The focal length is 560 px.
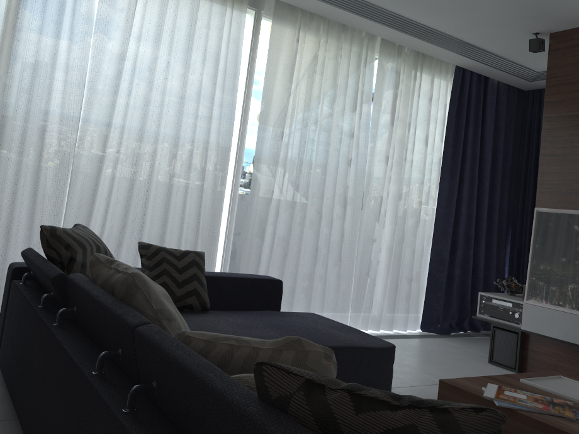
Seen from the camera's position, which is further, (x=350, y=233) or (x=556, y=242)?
(x=350, y=233)

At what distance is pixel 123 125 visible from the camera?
3667 mm

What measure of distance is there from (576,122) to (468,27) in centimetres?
108

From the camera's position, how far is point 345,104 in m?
4.61

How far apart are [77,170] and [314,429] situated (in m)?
3.03

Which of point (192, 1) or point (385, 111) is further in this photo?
point (385, 111)

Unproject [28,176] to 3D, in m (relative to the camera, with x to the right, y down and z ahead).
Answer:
(-1.62, -0.25, 3.41)

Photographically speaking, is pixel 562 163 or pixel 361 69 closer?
pixel 562 163

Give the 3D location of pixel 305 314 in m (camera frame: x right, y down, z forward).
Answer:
(0.10, 0.62, 3.65)

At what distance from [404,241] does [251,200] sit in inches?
66.8

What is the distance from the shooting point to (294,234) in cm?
447

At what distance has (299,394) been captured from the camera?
949 millimetres

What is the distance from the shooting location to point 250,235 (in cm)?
426

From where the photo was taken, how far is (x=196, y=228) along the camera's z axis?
3999 millimetres

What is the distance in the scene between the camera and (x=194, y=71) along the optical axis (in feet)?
13.0

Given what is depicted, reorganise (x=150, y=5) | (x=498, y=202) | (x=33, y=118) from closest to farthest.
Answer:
(x=33, y=118) → (x=150, y=5) → (x=498, y=202)

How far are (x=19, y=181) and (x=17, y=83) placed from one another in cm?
60

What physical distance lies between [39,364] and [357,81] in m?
3.45

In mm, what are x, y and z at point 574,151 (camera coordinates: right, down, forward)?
(2028, -466, 3967)

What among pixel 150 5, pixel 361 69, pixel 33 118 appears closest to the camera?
pixel 33 118

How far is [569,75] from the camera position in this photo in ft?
13.2

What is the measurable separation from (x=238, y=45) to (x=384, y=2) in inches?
44.2

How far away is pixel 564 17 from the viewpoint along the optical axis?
3849 mm
